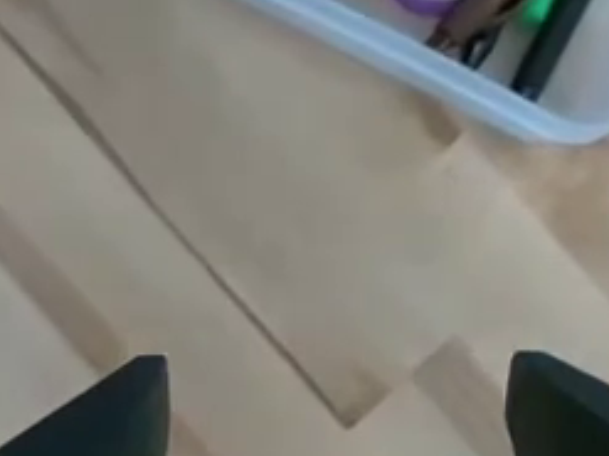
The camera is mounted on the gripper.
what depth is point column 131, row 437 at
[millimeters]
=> 82 millimeters
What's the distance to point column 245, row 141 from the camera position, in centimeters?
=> 24.5 centimeters
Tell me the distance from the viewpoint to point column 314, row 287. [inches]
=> 9.6 inches
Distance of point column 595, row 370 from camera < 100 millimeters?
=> no
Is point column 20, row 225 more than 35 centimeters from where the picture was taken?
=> no
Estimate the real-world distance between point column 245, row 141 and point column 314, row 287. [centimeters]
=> 4.9 centimeters
